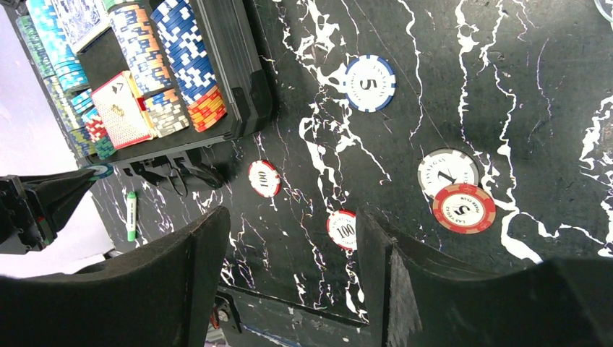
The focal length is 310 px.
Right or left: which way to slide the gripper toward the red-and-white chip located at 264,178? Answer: The answer is left.
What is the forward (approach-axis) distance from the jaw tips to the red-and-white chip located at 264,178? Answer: Roughly 12.2cm ahead of the tips.
